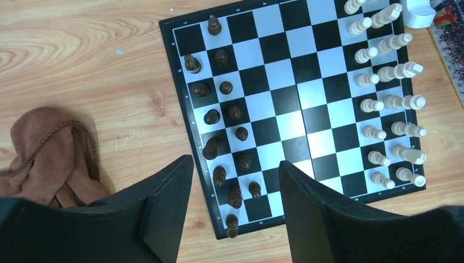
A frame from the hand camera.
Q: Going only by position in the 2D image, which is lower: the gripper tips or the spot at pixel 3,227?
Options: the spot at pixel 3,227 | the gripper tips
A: the spot at pixel 3,227
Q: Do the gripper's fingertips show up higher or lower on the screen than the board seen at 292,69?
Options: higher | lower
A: lower
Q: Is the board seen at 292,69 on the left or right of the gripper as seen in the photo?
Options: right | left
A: right
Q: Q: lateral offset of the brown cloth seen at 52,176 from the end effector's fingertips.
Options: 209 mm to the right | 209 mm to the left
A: 209 mm to the left
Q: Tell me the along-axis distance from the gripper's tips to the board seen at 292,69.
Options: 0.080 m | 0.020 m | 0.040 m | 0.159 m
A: 0.159 m
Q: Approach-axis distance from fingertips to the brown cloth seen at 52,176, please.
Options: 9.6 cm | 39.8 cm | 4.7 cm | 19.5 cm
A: 4.7 cm
